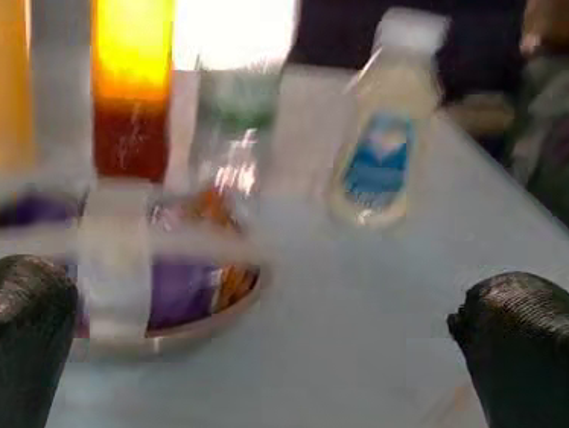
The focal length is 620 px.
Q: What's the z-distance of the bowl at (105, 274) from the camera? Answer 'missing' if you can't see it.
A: roughly 248mm
